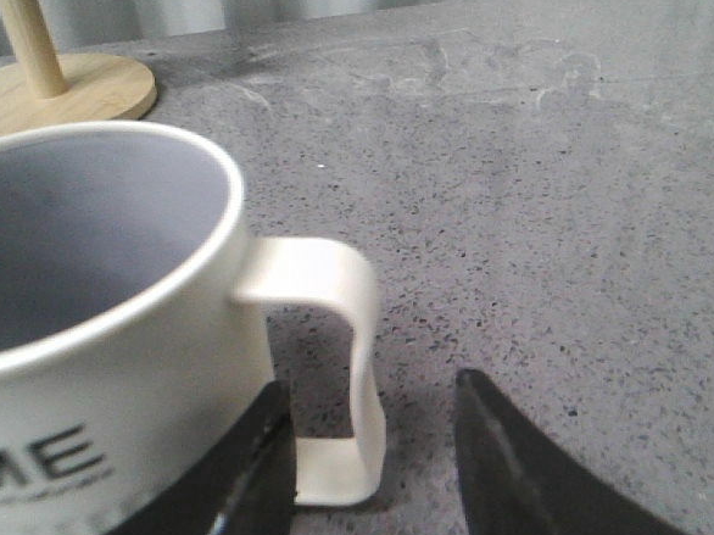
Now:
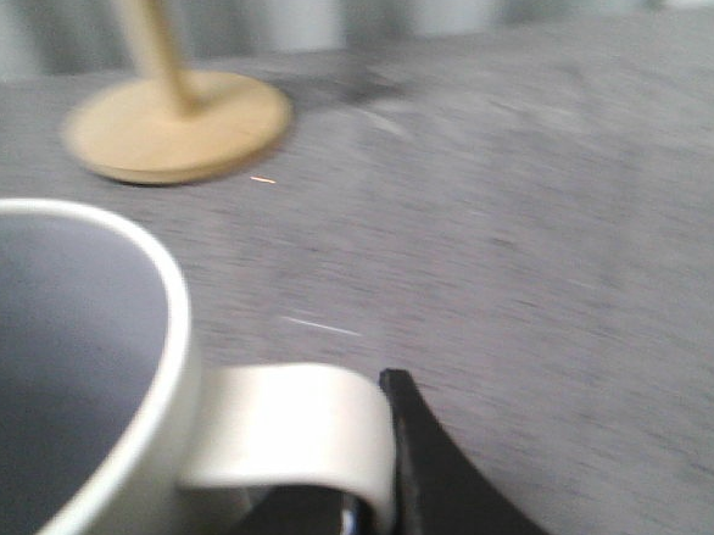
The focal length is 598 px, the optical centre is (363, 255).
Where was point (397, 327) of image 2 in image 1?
hidden
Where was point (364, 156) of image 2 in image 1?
[224, 122]
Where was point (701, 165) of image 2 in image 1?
[518, 118]
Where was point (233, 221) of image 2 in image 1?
hidden
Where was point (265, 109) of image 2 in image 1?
[130, 82]
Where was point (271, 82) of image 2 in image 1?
[143, 61]
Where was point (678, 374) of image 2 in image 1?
[456, 277]
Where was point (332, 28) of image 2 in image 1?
[212, 13]
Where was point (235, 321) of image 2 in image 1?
hidden
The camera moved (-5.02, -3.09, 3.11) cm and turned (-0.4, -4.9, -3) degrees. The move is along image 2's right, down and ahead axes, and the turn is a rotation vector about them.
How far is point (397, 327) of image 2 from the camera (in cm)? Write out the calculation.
Match in image 1: hidden, so can't triangulate
Estimated depth ≈ 23.5 cm
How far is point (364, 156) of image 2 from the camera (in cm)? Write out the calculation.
Match in image 1: (224, 122)
Lens distortion: small
Without the rotation = (224, 122) rotated by (0.4, 4.9, 3) degrees = (284, 114)
Disparity in x = 284 − 364 = -80 px
Pixels from centre = 284 − 363 = -79 px
Depth = (focal length × move right − pixels from centre × move ahead) ÷ disparity = (598 × (-5.02) − (-79) × 3.11) ÷ (-80) = (-3001.96 − (-245.69)) ÷ (-80) = -2756.27 ÷ (-80) = 34.5 cm
